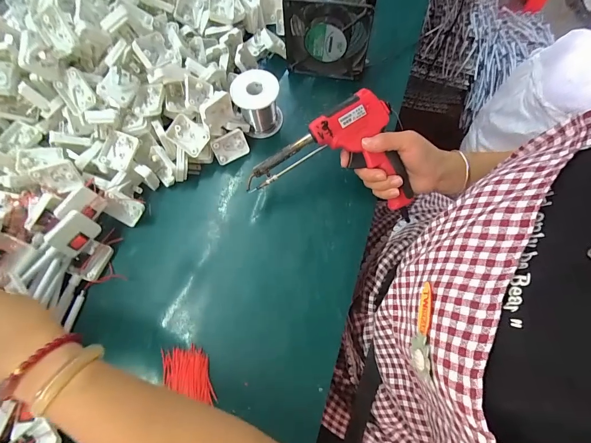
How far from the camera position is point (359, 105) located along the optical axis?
14.53 inches

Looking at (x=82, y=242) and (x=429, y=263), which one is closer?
(x=429, y=263)

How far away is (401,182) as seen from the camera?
0.384 m

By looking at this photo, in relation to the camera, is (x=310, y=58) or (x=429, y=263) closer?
(x=429, y=263)

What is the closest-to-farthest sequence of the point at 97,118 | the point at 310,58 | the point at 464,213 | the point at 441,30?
the point at 464,213 → the point at 97,118 → the point at 310,58 → the point at 441,30

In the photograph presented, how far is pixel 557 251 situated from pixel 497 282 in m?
0.037

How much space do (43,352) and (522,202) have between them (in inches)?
14.49

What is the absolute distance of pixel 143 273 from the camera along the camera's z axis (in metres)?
0.422

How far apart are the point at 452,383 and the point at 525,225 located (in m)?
0.111

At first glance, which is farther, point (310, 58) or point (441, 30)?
point (441, 30)

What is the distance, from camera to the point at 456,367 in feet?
0.636

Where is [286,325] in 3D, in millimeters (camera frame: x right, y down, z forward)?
(-10, 124, 379)

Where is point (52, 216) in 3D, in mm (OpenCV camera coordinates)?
(-284, -6, 370)

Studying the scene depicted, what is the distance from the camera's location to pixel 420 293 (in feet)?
0.839

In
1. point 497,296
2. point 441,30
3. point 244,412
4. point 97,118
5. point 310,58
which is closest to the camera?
point 497,296

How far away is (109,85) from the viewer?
39.7cm

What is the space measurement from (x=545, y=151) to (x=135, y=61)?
467 mm

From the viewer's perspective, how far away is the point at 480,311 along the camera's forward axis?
0.645 feet

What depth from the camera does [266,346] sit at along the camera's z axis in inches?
14.64

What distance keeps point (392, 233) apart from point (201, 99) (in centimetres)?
34.0

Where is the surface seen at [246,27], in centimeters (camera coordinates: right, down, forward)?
(-8.7, -34.1, 55.6)

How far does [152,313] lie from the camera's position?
41.2cm

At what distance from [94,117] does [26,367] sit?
0.954 ft
